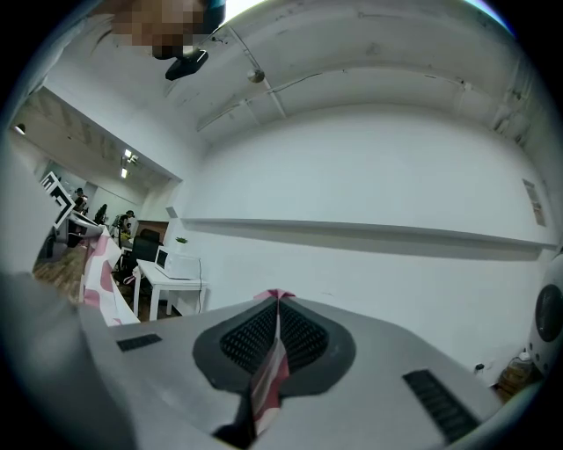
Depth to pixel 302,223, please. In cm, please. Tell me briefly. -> The distance between the lens and pixel 302,223 is 102.7 centimeters.
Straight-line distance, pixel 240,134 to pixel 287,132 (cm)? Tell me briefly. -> Straight-line distance, pixel 240,134 to pixel 287,132: 100.4 centimeters.
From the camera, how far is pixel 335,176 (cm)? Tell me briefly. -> The z-distance from the camera to pixel 335,176 is 96.4 centimeters.
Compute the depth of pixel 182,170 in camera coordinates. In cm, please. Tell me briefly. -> From the viewpoint of this photo, pixel 182,170 is 185.8 centimeters away.
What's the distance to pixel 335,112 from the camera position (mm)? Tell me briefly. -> Pixel 335,112 is at a depth of 1208 millimeters.
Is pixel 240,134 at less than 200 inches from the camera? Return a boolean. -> true
